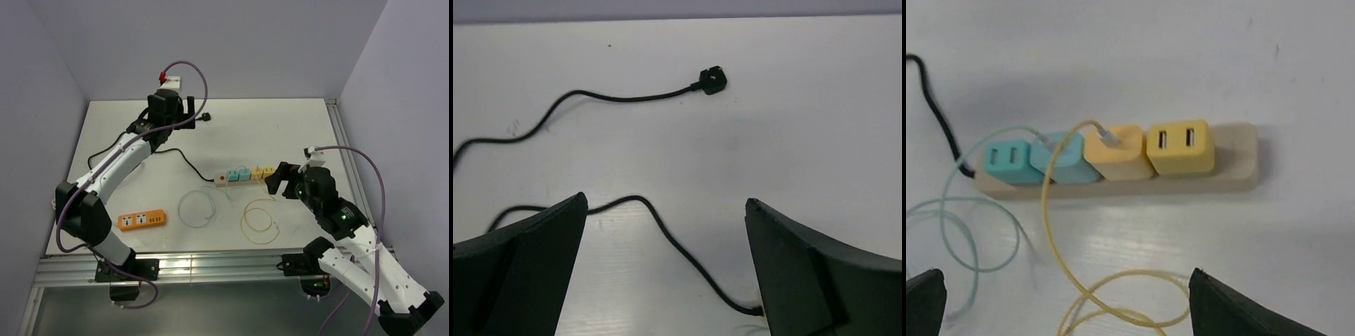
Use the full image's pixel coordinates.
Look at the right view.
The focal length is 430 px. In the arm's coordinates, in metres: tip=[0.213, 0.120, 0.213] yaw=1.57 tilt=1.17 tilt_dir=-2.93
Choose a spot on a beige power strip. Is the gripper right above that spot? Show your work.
Beige power strip: pixel (1234, 158)
Where the gripper would land: (1190, 312)
Gap right in the picture ≈ 0.045 m
Gap up in the picture ≈ 0.106 m
Picture right, in the arm's axes = (cos(yaw), sin(yaw)) = (cos(1.57), sin(1.57)) = (0.001, 1.000)
Picture up, in the arm's axes = (-sin(yaw), cos(yaw)) = (-1.000, 0.001)
Move = gap right * picture right + gap up * picture up = 0.045 * (0.001, 1.000) + 0.106 * (-1.000, 0.001) = (-0.106, 0.045) m
Target = tip + move = (0.213, 0.120) + (-0.106, 0.045) = (0.107, 0.165) m
Length of the move = sqrt((-0.106)^2 + 0.045^2) = 0.115 m
Lined up (within 0.02 m)? 0.115 >= 0.02, so no
